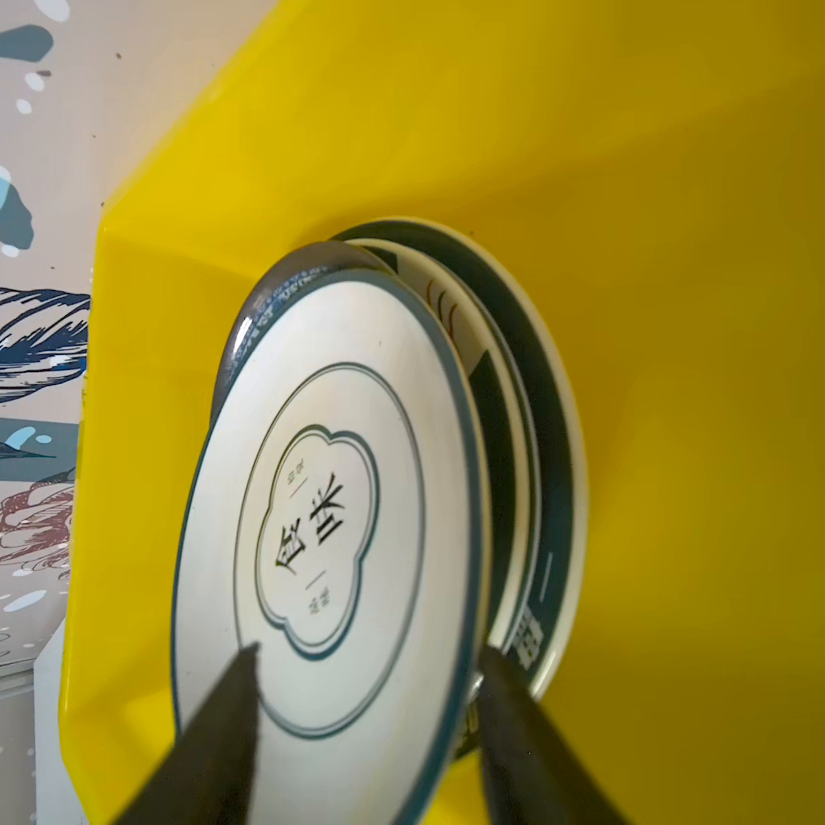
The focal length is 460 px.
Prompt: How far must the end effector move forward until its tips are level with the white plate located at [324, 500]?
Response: 6.8 centimeters

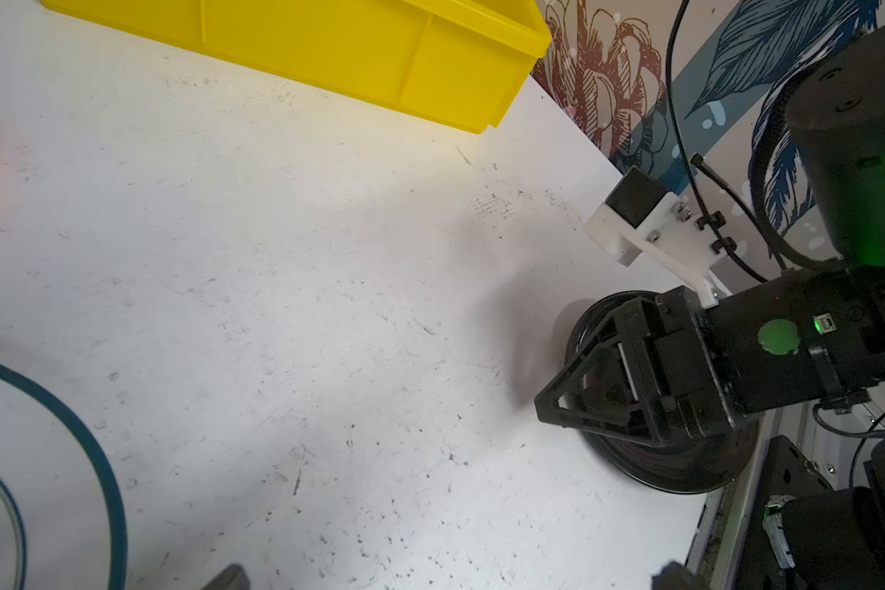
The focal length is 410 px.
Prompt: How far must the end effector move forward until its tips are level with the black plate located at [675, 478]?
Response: 16.6 centimeters

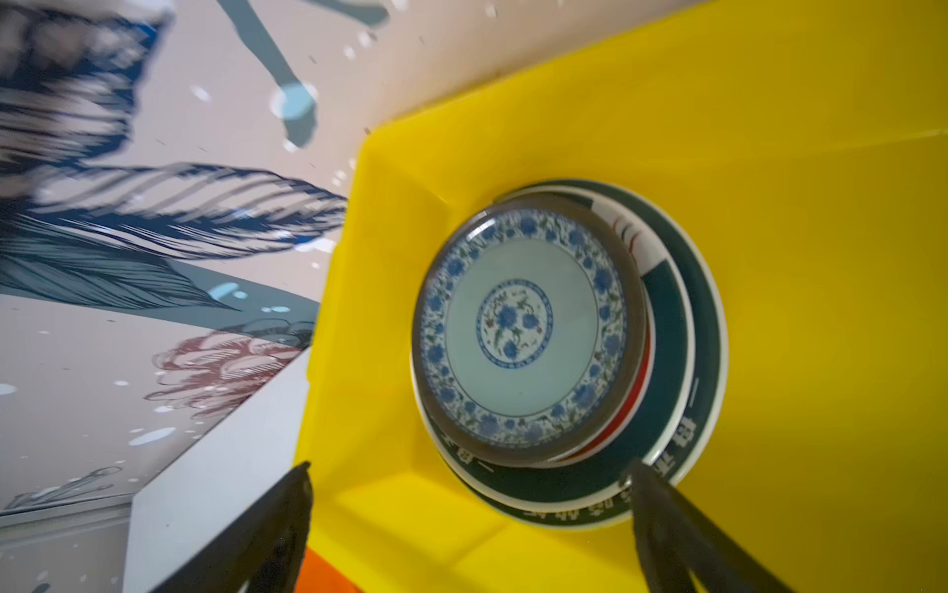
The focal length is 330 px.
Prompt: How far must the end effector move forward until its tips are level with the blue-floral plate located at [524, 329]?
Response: 11.7 centimeters

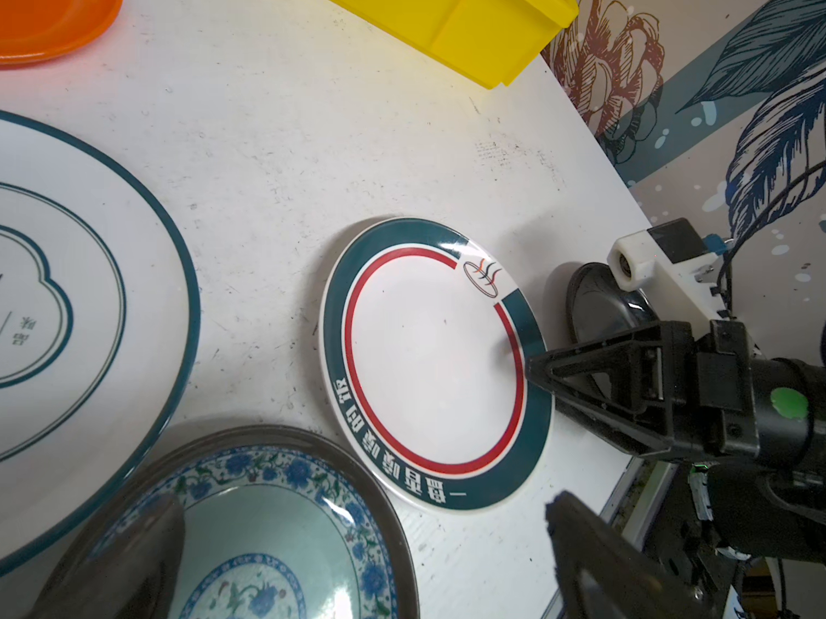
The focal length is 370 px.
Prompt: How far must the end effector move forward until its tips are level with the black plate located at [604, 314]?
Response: 24.5 centimeters

